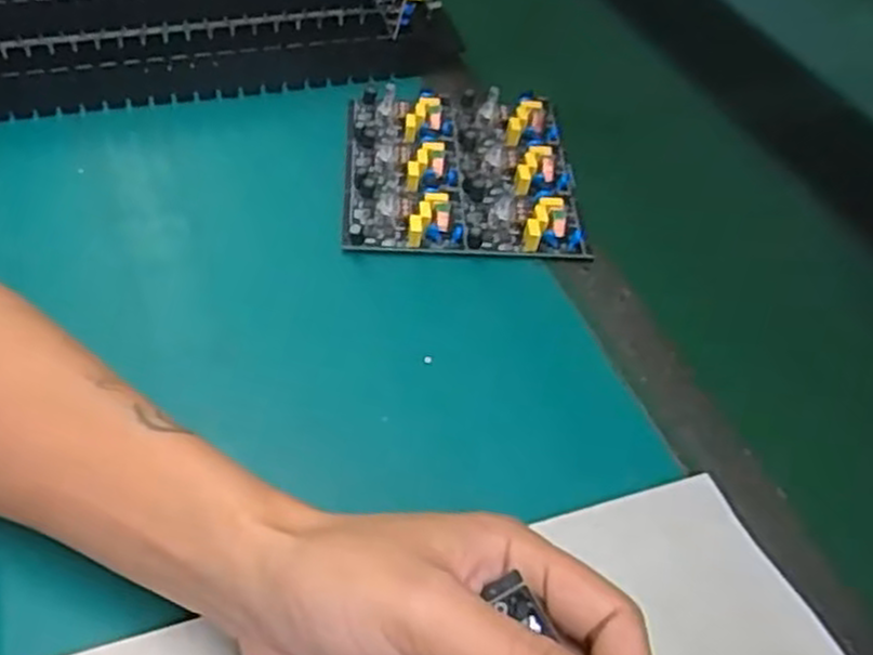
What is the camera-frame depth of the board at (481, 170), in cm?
48.9
